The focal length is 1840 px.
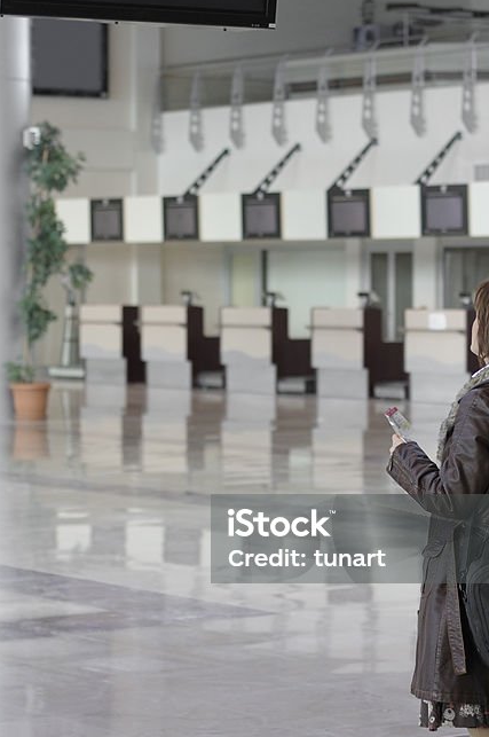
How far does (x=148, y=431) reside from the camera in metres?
16.9

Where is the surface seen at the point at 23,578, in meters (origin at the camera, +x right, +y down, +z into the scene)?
(-1.01, 0.96, 8.44)

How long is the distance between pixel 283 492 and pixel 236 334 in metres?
11.5

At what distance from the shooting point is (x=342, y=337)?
21.8 meters

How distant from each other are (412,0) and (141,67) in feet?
14.3

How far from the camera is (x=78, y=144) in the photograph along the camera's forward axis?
27.6m

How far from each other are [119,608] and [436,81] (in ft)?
53.1

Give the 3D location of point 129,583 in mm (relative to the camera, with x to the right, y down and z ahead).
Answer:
(-512, 964, 8281)

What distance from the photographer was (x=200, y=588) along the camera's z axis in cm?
819

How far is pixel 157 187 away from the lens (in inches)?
1115

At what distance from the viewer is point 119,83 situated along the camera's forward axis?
28.0 meters

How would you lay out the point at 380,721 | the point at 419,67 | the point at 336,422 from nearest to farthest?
the point at 380,721 < the point at 336,422 < the point at 419,67

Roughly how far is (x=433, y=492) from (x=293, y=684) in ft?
8.50

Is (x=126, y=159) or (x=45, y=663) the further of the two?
(x=126, y=159)

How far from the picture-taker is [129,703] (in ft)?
19.2

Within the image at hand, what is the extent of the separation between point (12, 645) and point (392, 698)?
166 centimetres

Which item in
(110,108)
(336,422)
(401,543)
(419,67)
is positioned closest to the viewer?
(401,543)

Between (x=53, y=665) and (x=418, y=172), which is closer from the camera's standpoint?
(x=53, y=665)

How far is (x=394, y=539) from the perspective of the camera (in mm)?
9785

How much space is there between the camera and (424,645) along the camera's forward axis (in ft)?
12.3

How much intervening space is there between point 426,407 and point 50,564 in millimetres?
11586

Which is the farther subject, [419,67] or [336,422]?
[419,67]

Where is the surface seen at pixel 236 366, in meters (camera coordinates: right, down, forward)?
(-0.10, -0.03, 23.22)
